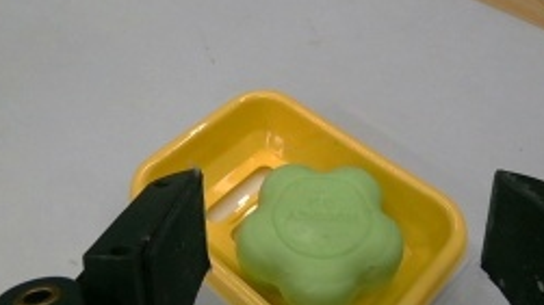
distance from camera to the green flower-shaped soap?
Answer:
17.4 cm
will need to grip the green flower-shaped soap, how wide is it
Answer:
6.2 cm
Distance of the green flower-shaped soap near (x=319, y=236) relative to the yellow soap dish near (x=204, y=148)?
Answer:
8.2 cm
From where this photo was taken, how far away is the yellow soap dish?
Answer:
22.4 cm
